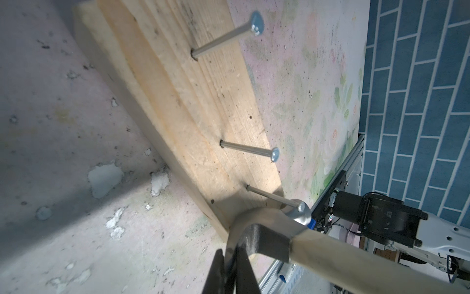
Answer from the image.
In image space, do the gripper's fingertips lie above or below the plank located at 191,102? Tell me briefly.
In the photo, the gripper's fingertips are below the plank located at 191,102.
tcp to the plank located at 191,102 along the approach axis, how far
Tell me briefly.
Something like 4.0 cm.
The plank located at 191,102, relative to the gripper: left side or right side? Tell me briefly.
My answer: left.
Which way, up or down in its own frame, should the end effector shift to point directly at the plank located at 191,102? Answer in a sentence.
Shift up.
